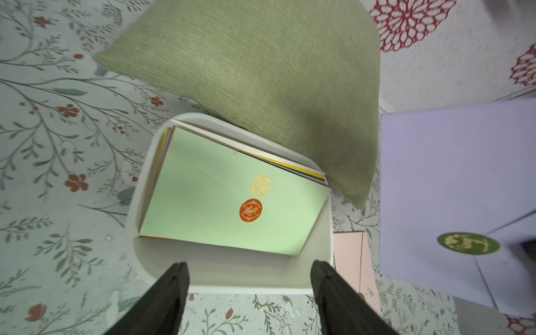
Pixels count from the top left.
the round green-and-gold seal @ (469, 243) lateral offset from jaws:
right 0.14 m
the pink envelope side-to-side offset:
right 0.18 m
